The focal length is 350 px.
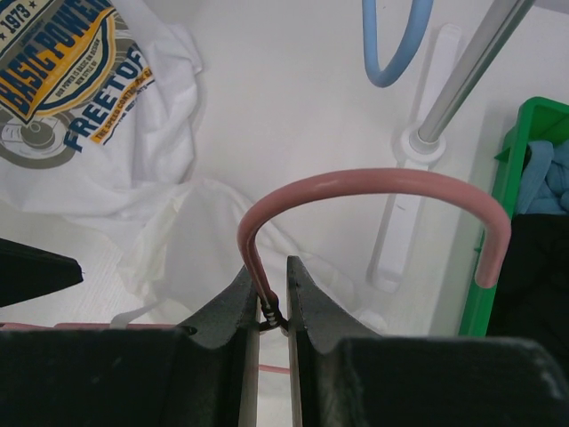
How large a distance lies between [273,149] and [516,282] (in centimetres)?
31.8

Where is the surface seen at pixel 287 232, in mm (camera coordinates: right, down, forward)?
(4, 19, 421)

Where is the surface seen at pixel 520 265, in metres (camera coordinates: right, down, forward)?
(0.259, 0.054, 0.378)

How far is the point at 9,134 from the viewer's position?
36.3cm

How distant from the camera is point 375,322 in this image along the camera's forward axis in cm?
39.2

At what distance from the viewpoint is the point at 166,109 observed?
43.5cm

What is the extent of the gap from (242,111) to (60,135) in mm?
217

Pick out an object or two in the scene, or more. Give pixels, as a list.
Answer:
- blue hanger (383, 77)
- pink hanger (373, 172)

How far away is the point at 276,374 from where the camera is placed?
379 mm

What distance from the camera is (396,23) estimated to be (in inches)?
19.70

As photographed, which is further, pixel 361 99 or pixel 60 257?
pixel 361 99

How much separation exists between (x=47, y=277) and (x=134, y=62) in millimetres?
352

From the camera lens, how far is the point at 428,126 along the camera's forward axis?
381 mm

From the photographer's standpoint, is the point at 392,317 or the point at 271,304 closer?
the point at 271,304

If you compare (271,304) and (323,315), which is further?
(271,304)

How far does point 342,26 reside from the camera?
49.9cm

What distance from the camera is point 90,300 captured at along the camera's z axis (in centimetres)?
39.9

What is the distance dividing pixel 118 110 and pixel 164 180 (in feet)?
0.31
